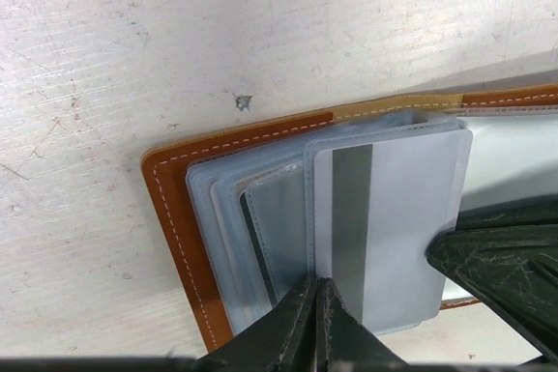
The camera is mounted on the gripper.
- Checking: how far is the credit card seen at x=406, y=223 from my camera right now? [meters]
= 0.149
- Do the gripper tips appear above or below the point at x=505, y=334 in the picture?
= Above
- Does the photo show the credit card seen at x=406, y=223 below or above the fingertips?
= Above
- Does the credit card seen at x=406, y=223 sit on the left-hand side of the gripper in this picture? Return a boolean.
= False
